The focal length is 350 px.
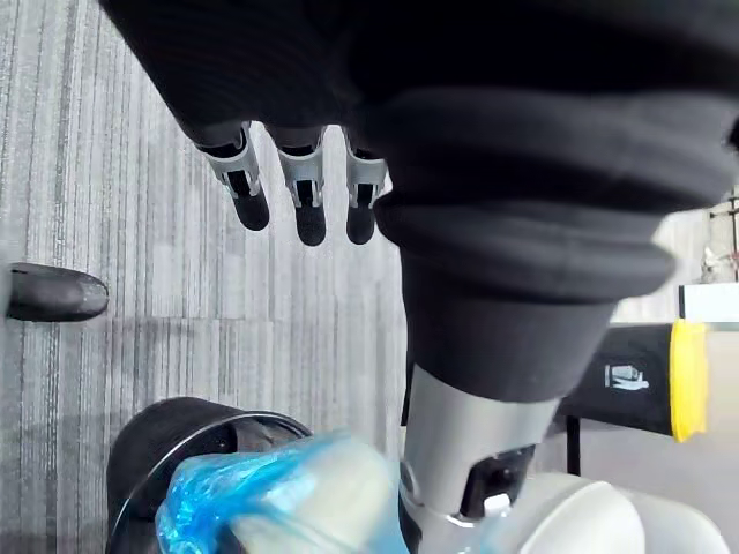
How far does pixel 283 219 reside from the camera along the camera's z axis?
656mm

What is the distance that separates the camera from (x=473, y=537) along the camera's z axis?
0.298 feet

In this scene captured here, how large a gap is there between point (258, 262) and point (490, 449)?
59.8 centimetres

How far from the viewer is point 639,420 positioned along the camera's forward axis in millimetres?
1136

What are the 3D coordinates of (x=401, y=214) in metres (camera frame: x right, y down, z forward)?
(0.004, -0.014, 0.064)

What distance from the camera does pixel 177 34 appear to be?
2.52 inches

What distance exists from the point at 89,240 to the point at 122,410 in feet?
0.784

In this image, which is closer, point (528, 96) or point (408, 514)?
point (528, 96)

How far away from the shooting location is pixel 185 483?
10.89 inches

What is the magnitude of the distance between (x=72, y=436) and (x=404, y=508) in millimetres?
555

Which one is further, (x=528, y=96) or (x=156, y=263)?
(x=156, y=263)

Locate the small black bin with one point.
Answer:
(173, 444)

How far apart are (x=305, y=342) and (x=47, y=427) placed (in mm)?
369

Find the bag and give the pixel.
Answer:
(278,498)

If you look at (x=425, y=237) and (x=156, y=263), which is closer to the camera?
(x=425, y=237)

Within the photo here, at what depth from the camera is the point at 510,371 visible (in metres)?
0.066

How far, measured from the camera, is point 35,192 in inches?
17.48

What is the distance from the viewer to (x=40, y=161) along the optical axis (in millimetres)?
449

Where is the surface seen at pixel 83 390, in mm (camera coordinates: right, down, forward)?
(-390, 136, 464)
